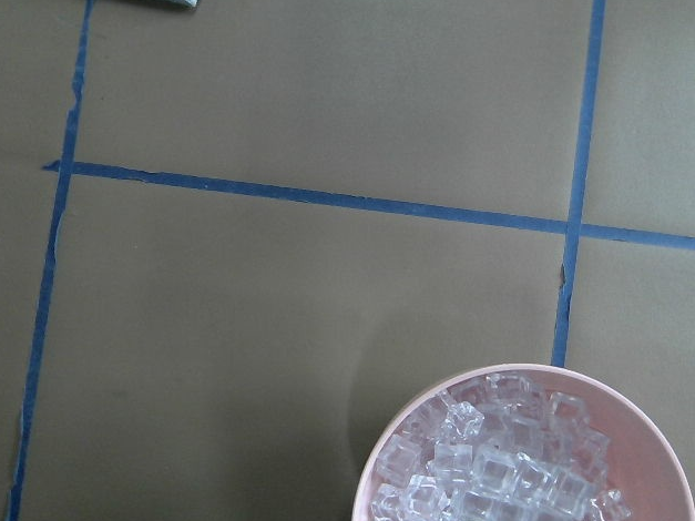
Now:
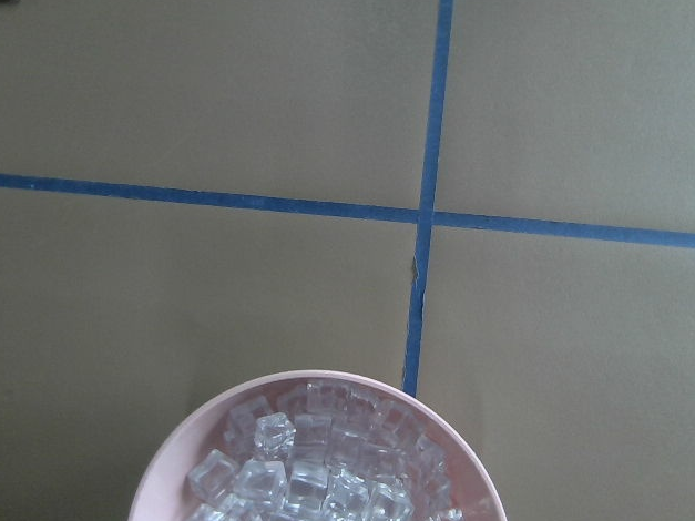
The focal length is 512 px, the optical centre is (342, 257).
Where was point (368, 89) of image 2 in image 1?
[523, 110]
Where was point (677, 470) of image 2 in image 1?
out of view
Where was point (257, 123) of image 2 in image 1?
[420, 137]
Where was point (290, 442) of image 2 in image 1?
[478, 428]
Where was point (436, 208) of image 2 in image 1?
[583, 221]
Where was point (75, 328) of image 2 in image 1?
[246, 320]
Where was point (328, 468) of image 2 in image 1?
[511, 451]
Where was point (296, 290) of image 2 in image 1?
[453, 292]
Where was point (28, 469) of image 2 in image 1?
[197, 451]
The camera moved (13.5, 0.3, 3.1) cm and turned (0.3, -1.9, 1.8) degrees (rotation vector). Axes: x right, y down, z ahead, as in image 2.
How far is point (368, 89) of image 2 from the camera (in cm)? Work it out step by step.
Match in image 1: (523, 110)
Lens distortion: small
Corrected for the turn = (523, 110) rotated by (-0.3, 1.9, -1.8) degrees = (537, 105)
Shift in x = 537 − 368 = 169 px
Pixels from centre = 537 − 342 = 195 px
Depth = (focal length × move right − pixels from centre × move ahead) ÷ shift = (512 × 13.5 − 195 × 3.1) ÷ 169 = (6912 − 604.5) ÷ 169 = 6307.5 ÷ 169 = 37.3 cm
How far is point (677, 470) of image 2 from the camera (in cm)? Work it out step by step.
Match in image 1: out of view, so can't triangulate
Depth ≈ 34.8 cm
